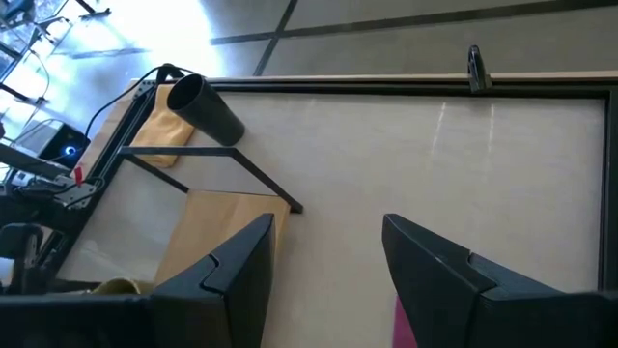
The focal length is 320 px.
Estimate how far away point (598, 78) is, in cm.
37.4
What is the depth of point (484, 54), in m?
1.51
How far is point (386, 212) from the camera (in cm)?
42.3
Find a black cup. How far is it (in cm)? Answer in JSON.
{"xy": [196, 102], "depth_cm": 49.3}
